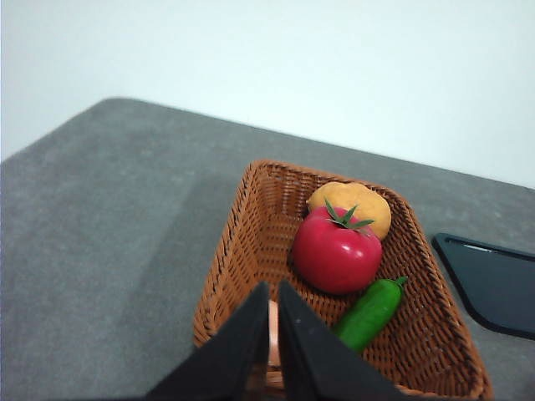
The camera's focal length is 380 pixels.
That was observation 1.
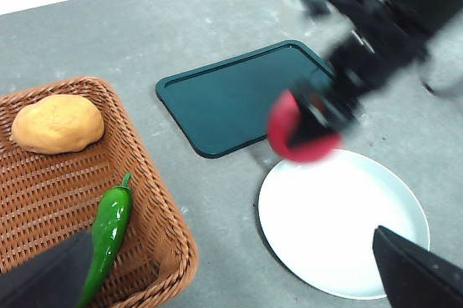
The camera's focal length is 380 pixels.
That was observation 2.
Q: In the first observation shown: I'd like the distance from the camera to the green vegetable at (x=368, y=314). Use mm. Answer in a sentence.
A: The range from the camera to the green vegetable at (x=368, y=314) is 309 mm.
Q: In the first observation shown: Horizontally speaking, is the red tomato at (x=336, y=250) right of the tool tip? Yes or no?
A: Yes.
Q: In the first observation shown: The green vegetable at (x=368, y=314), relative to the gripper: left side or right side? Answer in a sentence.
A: The lateral correction needed for the green vegetable at (x=368, y=314) is to the right.
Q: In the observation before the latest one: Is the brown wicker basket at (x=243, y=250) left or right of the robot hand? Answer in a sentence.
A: Aligning the TCP with the brown wicker basket at (x=243, y=250) requires a shift to the left.
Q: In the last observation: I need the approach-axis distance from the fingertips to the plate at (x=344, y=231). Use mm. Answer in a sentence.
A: Moving straight along its axis, the tool tip reaches the level of the plate at (x=344, y=231) after 259 mm.
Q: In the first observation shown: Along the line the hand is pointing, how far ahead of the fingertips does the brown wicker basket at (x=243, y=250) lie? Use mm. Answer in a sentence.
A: The approach depth from the fingertips to the brown wicker basket at (x=243, y=250) is about 199 mm.
